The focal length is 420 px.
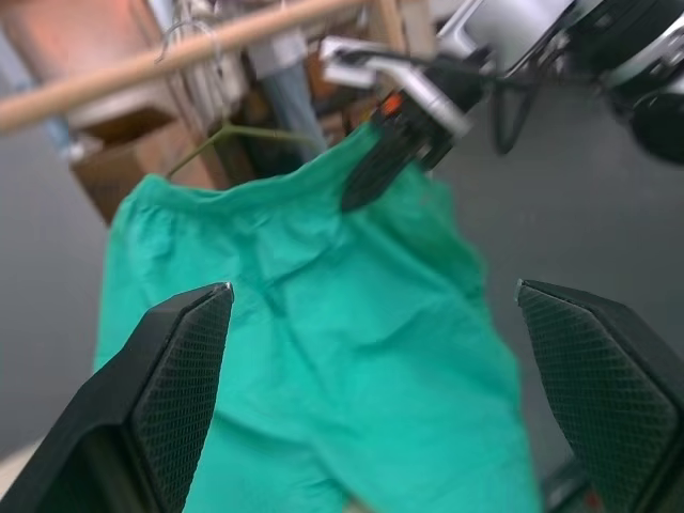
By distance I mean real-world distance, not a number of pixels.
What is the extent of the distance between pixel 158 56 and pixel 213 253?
0.537 feet

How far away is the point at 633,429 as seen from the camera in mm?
65

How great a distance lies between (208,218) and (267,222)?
0.046 meters

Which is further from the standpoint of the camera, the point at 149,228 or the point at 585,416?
the point at 149,228

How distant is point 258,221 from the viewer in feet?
1.100

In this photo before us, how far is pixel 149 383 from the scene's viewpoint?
0.208ft

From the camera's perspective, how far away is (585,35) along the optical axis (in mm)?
287

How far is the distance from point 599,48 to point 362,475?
0.331 meters

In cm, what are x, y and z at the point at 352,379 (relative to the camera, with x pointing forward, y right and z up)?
(33.1, 0.7, -9.6)

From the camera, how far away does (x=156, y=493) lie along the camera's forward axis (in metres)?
0.065

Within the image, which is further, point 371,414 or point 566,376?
point 371,414

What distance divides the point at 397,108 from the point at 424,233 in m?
0.098

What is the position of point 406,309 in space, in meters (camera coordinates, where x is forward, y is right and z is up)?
(0.348, 0.052, -0.042)

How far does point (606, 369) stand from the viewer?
0.071 m

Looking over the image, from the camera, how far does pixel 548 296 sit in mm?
92

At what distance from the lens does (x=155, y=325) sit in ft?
0.253

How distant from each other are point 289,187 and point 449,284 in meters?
0.152

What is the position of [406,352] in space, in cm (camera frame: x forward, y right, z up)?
(34.2, 5.2, -7.7)

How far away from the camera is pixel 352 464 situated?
0.917 feet

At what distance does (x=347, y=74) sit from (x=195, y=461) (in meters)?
0.282

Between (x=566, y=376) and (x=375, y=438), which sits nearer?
(x=566, y=376)
